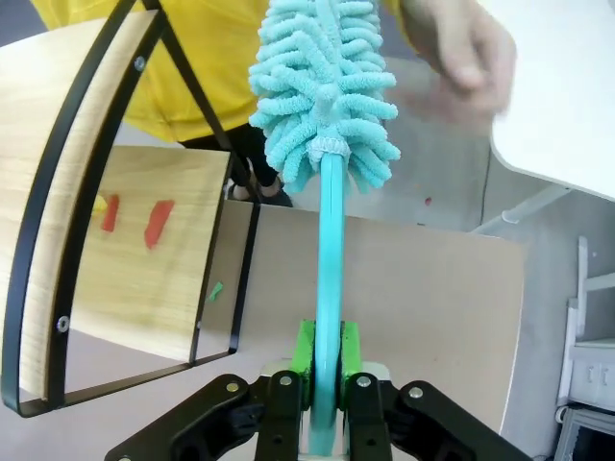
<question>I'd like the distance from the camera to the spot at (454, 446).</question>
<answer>I'd estimate 0.082 metres.</answer>
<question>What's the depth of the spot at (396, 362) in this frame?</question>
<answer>0.406 metres.</answer>
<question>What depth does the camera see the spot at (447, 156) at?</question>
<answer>1.224 metres from the camera.</answer>
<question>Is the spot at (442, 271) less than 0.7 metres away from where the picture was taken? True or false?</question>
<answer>True.</answer>
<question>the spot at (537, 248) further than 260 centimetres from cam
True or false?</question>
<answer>False.</answer>
